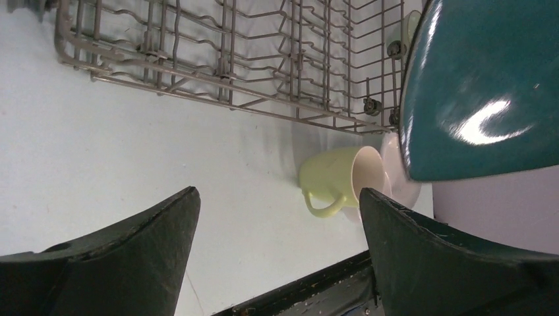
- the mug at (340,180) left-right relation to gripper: Right.
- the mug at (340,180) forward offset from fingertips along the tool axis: 0.118m.
